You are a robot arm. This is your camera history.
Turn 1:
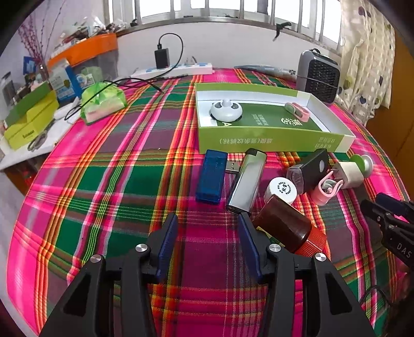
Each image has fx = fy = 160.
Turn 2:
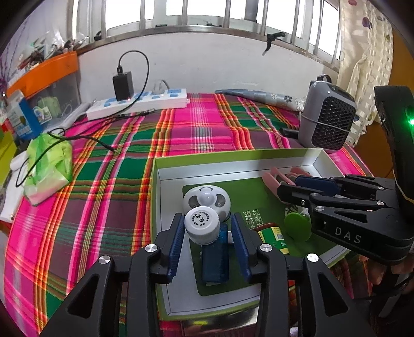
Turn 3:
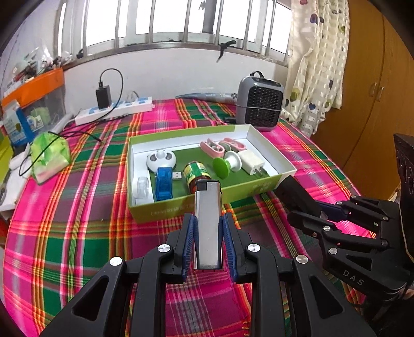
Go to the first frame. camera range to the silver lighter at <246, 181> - 14.0 cm
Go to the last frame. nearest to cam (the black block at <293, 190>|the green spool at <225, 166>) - the black block
